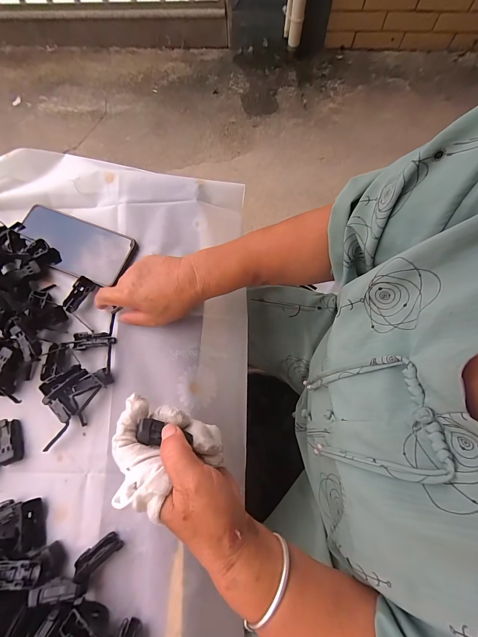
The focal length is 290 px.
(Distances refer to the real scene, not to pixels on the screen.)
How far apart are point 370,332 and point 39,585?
0.40 metres

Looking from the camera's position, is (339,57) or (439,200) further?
(339,57)

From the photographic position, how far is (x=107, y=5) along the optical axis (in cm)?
118.4

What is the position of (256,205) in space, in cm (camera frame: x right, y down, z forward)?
(6.2, -40.1, 103.2)

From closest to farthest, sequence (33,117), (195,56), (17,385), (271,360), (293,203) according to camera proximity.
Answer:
(17,385) → (271,360) → (293,203) → (33,117) → (195,56)

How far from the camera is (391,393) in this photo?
0.23m

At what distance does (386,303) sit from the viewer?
0.25 meters

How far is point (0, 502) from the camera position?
313mm

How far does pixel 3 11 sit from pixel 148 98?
2.303ft

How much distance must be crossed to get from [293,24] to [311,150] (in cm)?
49.7

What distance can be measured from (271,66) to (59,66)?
942 mm

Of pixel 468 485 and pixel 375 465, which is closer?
pixel 468 485

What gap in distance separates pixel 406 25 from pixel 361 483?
5.424ft

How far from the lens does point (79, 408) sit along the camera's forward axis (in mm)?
340

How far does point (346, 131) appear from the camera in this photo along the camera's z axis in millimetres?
1138

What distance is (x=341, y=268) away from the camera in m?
0.33

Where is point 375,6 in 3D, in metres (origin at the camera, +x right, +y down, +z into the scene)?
(0.523, -1.199, 1.122)

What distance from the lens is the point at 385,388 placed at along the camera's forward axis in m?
0.23

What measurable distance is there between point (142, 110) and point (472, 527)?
5.025 feet

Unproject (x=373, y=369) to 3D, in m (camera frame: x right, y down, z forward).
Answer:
(0.111, 0.042, 0.241)

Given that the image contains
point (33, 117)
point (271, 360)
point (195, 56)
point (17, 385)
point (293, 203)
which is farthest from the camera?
point (195, 56)

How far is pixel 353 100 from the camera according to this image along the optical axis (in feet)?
3.80

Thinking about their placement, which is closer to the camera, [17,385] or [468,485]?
[468,485]
